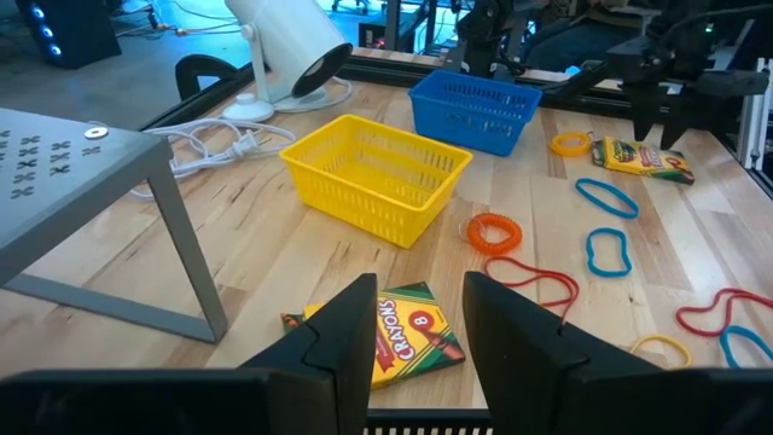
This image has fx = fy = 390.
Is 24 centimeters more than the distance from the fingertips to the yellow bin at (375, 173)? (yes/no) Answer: No.
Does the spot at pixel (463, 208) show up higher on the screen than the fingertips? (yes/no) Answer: Yes.
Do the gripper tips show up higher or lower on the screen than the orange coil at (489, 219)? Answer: Lower.
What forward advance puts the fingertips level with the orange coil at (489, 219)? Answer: About 26.8 centimeters.
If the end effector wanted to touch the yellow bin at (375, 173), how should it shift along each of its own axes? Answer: Left 2.7 centimeters, down 4.4 centimeters and forward 33.6 centimeters.
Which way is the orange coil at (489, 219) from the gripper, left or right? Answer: Right.
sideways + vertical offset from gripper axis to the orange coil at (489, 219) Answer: Right 8.9 centimeters and down 7.5 centimeters.
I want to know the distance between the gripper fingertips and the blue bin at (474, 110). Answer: About 39.8 centimeters.
